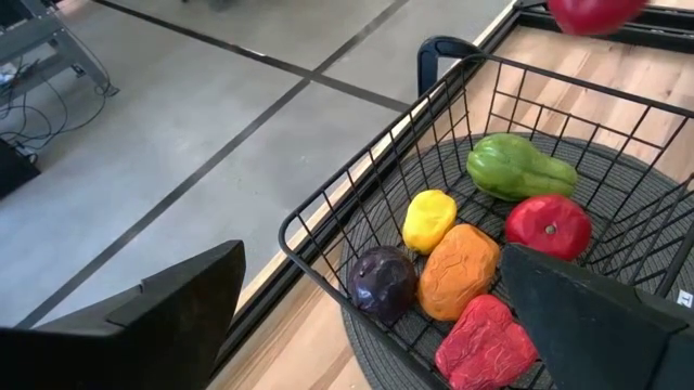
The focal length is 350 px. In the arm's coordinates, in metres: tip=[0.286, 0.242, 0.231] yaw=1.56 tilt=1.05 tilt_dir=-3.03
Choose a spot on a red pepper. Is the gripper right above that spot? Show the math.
Red pepper: at (485, 341)
Where the gripper would land: (411, 364)
Offset right in the image ≈ 0.053 m
Offset up in the image ≈ 0.027 m
Image right, in the arm's axes = (cos(yaw), sin(yaw)) = (cos(1.56), sin(1.56)) = (0.011, 1.000)
Image up, in the arm's axes = (-sin(yaw), cos(yaw)) = (-1.000, 0.011)
Move = offset right · image right + offset up · image up = 0.053 · (0.011, 1.000) + 0.027 · (-1.000, 0.011) = (-0.026, 0.053) m
Goal = tip + move = (0.286, 0.242) + (-0.026, 0.053) = (0.260, 0.295) m
Length of the move = √((-0.026)² + 0.053²) = 0.059 m
Lined up (within 0.02 m)? 0.059 ≥ 0.02, so no
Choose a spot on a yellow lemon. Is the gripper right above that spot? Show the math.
Yellow lemon: at (429, 217)
Where the gripper would land: (411, 364)
Offset right in the image ≈ 0.029 m
Offset up in the image ≈ 0.147 m
Image right, in the arm's axes = (cos(yaw), sin(yaw)) = (cos(1.56), sin(1.56)) = (0.011, 1.000)
Image up, in the arm's axes = (-sin(yaw), cos(yaw)) = (-1.000, 0.011)
Move = offset right · image right + offset up · image up = 0.029 · (0.011, 1.000) + 0.147 · (-1.000, 0.011) = (-0.147, 0.031) m
Goal = tip + move = (0.286, 0.242) + (-0.147, 0.031) = (0.139, 0.273) m
Length of the move = √((-0.147)² + 0.031²) = 0.150 m
Lined up (within 0.02 m)? 0.150 ≥ 0.02, so no
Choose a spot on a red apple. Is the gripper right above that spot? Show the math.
Red apple: at (548, 225)
Where the gripper would land: (411, 364)
Offset right in the image ≈ 0.126 m
Offset up in the image ≈ 0.117 m
Image right, in the arm's axes = (cos(yaw), sin(yaw)) = (cos(1.56), sin(1.56)) = (0.011, 1.000)
Image up, in the arm's axes = (-sin(yaw), cos(yaw)) = (-1.000, 0.011)
Move = offset right · image right + offset up · image up = 0.126 · (0.011, 1.000) + 0.117 · (-1.000, 0.011) = (-0.116, 0.127) m
Goal = tip + move = (0.286, 0.242) + (-0.116, 0.127) = (0.170, 0.369) m
Length of the move = √((-0.116)² + 0.127²) = 0.172 m
Lined up (within 0.02 m)? 0.172 ≥ 0.02, so no
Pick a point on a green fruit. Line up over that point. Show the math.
Green fruit: at (518, 168)
Where the gripper would land: (411, 364)
Offset right in the image ≈ 0.121 m
Offset up in the image ≈ 0.183 m
Image right, in the arm's axes = (cos(yaw), sin(yaw)) = (cos(1.56), sin(1.56)) = (0.011, 1.000)
Image up, in the arm's axes = (-sin(yaw), cos(yaw)) = (-1.000, 0.011)
Move = offset right · image right + offset up · image up = 0.121 · (0.011, 1.000) + 0.183 · (-1.000, 0.011) = (-0.182, 0.123) m
Goal = tip + move = (0.286, 0.242) + (-0.182, 0.123) = (0.104, 0.365) m
Length of the move = √((-0.182)² + 0.123²) = 0.220 m
Lined up before moving (within 0.02 m)? 0.220 ≥ 0.02, so no
